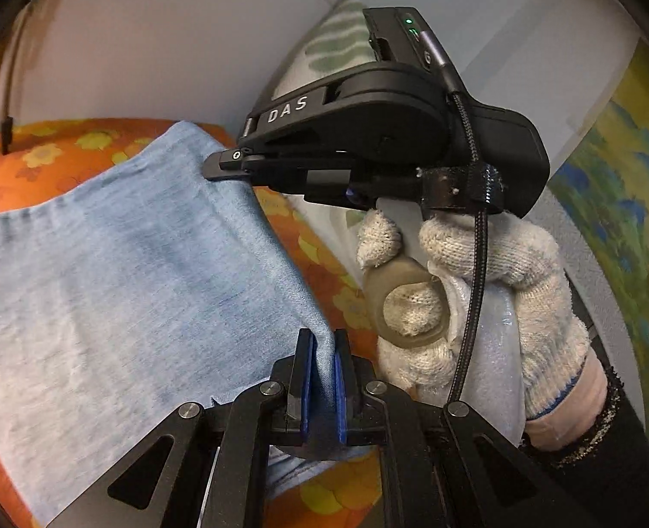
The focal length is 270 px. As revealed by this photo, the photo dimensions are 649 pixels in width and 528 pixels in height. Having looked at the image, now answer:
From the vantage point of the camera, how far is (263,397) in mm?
77

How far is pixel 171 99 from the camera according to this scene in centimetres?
40.3

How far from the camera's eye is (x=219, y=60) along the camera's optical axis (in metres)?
0.36

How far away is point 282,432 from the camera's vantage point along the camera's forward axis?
2.68 inches

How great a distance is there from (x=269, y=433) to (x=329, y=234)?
36.4cm

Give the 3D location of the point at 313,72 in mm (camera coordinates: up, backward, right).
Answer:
(336, -375, -18)

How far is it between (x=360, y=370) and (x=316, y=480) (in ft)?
0.46

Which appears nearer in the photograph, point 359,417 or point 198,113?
point 359,417

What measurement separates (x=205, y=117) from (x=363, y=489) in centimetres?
69.0

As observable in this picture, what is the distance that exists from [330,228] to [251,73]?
1.208 ft

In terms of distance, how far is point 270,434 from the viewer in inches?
2.67

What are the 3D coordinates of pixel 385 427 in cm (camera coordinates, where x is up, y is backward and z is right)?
(-4.9, -6.7, 1.8)

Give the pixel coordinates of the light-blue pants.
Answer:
(135, 262)

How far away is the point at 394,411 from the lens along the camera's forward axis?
0.07 meters

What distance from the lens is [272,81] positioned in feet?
1.48

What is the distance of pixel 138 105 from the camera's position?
367mm

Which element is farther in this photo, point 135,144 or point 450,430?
point 135,144

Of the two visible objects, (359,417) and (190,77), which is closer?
(359,417)
